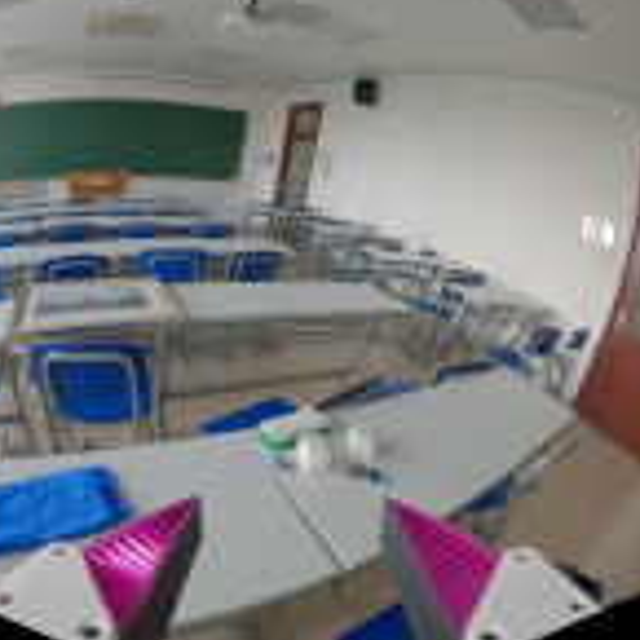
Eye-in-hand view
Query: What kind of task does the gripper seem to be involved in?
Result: Handling small items on a table
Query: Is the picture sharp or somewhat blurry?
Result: Somewhat blurry
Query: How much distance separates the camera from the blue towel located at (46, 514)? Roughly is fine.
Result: 0.5 meters
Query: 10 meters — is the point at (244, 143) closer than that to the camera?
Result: yep
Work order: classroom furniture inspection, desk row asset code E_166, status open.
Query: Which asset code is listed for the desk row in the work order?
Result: The desk row's asset code is E_166.
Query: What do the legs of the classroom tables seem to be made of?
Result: Metal
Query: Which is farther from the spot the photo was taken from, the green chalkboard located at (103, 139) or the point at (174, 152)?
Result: the point at (174, 152)
